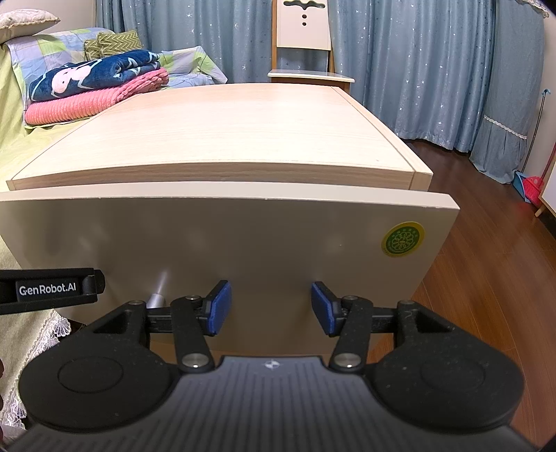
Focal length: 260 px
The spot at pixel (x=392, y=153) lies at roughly 7.1 in from the camera.
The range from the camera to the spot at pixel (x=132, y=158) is 6.8 in.
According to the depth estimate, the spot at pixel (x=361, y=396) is 1.7 in from the camera.
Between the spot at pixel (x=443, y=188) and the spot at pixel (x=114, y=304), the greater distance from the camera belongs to the spot at pixel (x=443, y=188).
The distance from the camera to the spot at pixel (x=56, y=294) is 3.9 in.
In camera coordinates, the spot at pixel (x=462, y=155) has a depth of 60.8 in.
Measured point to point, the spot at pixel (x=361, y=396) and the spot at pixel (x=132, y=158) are 7.8 in apart.
